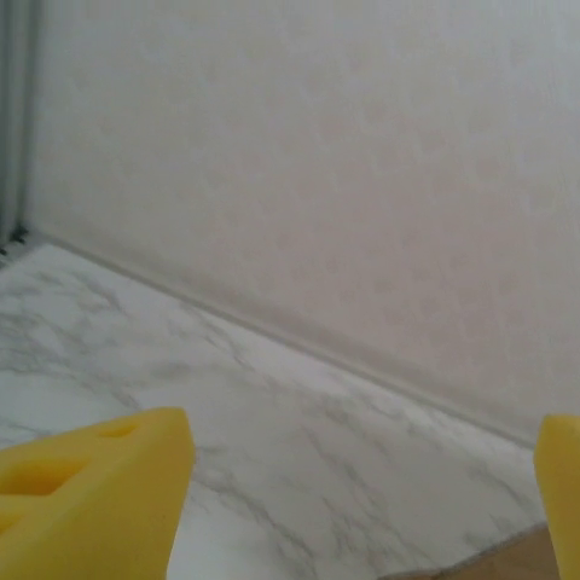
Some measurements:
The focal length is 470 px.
Question: How far forward along the approach axis does the cardboard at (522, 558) sit relative to the gripper's fingertips? Give it in m. Answer in JSON.
Answer: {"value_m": 0.039}

Question: Which way should I jog the tool to line it up with the cardboard, left or right? Answer in JSON.
Answer: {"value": "right"}

Question: Figure out if the end effector must move up or down in its own image frame to point at the cardboard. Answer in JSON.
Answer: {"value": "down"}

